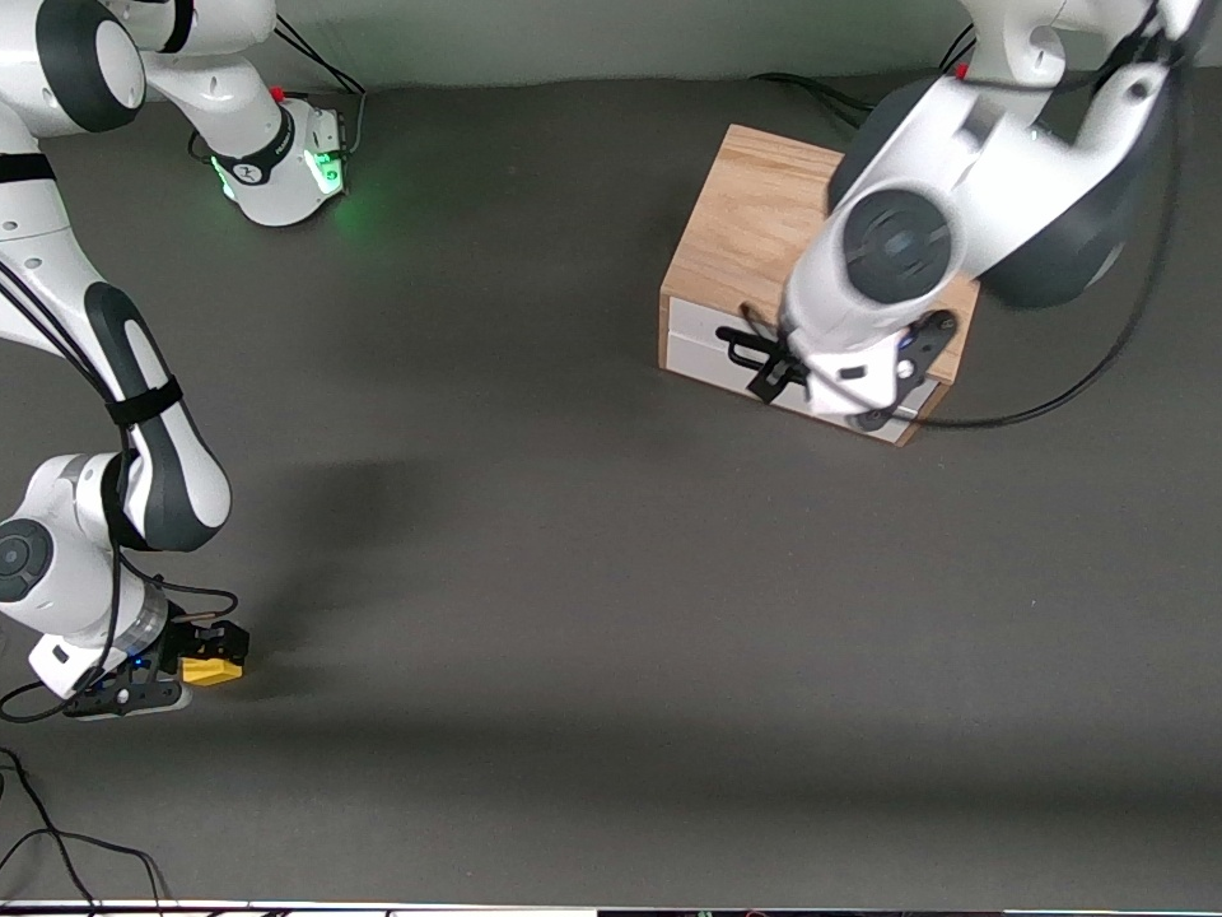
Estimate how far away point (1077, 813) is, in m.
0.938
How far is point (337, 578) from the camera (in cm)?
107.0
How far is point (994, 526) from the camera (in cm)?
105.6
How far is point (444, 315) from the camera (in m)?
1.201
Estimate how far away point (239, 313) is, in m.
1.218
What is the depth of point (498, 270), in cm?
121.9
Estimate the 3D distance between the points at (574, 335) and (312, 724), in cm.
61.2
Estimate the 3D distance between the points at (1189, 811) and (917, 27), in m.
1.117
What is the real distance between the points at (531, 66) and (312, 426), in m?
0.674
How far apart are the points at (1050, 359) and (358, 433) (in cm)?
95.2
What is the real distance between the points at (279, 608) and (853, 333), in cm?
81.8
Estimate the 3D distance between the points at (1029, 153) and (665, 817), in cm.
77.6
